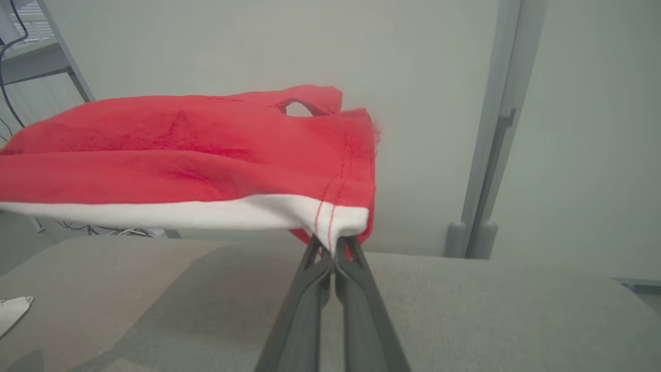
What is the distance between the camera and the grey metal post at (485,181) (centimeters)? 54.9
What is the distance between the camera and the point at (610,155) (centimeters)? 45.6
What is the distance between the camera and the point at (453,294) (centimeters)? 29.8
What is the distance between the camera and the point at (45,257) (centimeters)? 49.5
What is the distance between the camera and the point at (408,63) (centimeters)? 47.0
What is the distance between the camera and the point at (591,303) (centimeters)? 26.9
